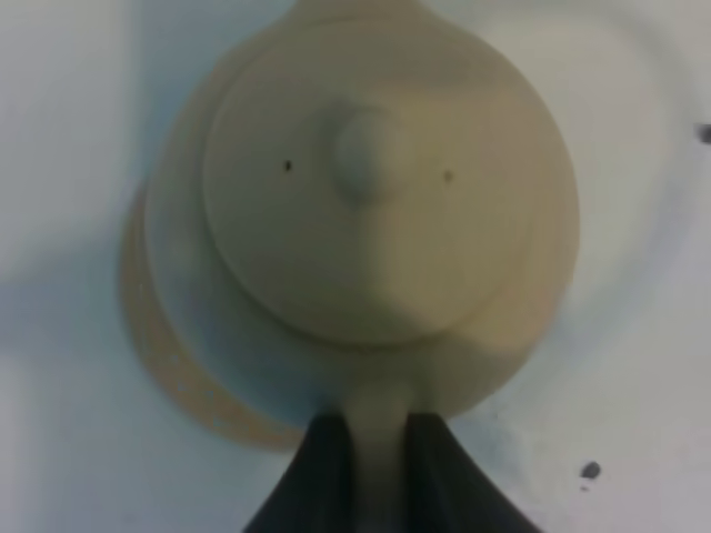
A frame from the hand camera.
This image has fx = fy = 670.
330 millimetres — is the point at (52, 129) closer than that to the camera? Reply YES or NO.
YES
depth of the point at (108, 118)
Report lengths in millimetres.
I'd estimate 192 millimetres.
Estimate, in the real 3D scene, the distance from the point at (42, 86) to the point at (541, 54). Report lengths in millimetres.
They're about 143 millimetres apart.
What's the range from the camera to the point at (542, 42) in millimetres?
Around 201 millimetres.
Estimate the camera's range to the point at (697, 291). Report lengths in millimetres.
195 millimetres, roughly.
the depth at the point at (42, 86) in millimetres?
That's 190 millimetres.
